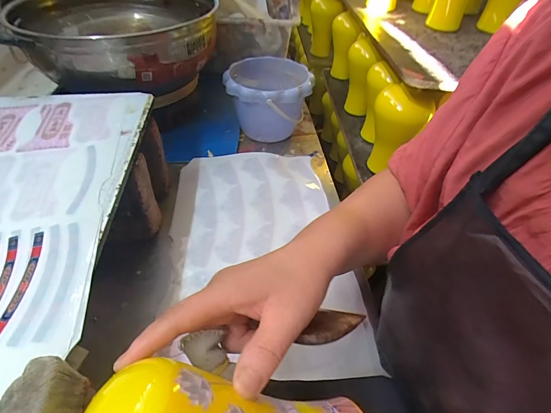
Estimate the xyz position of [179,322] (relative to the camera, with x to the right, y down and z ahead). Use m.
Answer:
(-0.062, 0.075, 0.213)

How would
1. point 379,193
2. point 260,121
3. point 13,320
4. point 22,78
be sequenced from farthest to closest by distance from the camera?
point 22,78
point 260,121
point 379,193
point 13,320

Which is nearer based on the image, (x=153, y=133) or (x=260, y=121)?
(x=153, y=133)

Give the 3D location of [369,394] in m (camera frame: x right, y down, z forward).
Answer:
(0.077, 0.154, 0.271)

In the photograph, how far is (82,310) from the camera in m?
0.24

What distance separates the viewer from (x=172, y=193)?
54.0 centimetres

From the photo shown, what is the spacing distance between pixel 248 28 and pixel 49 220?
637mm

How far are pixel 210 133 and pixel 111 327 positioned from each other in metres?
0.40

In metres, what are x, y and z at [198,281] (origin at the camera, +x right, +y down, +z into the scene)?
(-0.095, 0.092, 0.407)

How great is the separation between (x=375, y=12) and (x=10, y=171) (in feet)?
2.43

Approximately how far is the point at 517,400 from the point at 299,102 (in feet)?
1.61

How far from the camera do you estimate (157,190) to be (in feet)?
1.62

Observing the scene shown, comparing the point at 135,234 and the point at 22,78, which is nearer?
the point at 135,234

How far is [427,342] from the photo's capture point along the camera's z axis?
0.788 ft

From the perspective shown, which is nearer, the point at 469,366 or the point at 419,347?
the point at 469,366

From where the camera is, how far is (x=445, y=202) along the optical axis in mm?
255

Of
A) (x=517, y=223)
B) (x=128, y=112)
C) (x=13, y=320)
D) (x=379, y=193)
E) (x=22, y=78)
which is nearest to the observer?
(x=517, y=223)

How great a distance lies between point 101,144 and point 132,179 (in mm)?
55

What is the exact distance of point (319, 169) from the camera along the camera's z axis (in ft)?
1.90

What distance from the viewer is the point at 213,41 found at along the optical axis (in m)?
0.59

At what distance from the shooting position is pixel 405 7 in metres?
0.80

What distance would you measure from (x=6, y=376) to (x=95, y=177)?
0.623ft

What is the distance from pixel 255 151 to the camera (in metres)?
0.58
